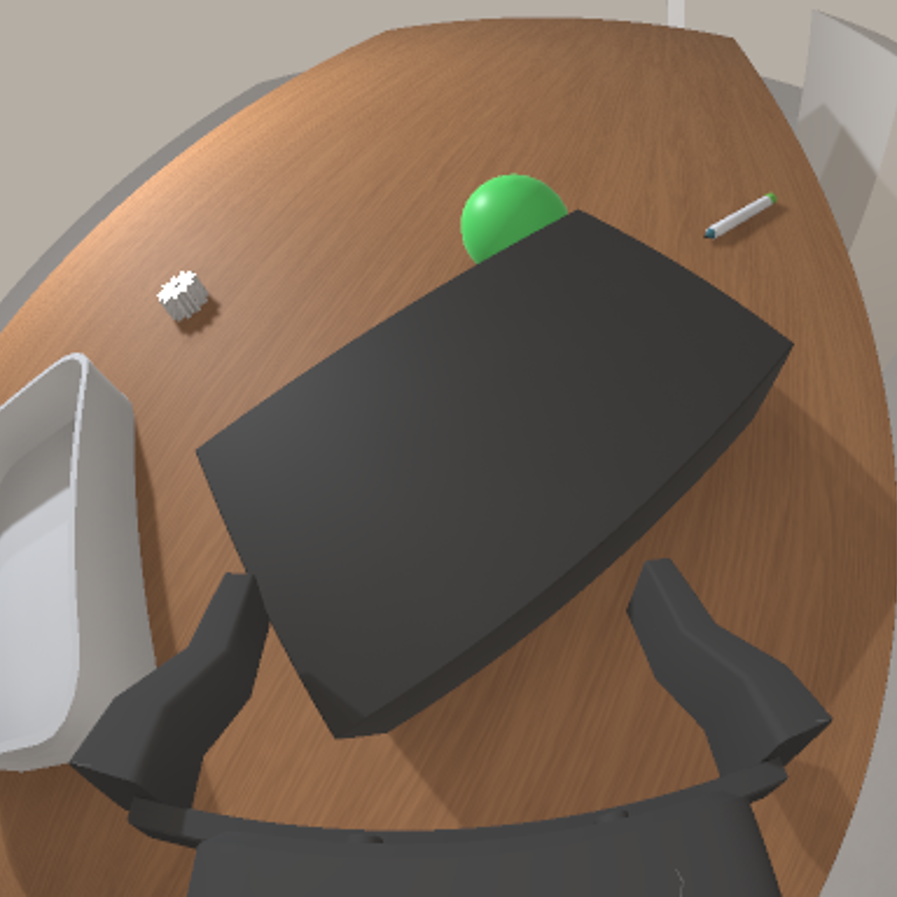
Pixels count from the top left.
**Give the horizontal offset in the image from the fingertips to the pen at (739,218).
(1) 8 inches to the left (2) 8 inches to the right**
2

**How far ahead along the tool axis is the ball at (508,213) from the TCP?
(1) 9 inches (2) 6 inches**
2

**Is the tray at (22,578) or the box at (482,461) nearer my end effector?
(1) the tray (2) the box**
2

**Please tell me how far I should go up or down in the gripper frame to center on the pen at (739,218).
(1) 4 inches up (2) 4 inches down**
1

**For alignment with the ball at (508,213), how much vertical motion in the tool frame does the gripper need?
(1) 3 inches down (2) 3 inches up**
2

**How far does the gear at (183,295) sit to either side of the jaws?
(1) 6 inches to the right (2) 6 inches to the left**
2

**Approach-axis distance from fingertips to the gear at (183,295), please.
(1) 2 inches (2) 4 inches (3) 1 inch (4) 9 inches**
4

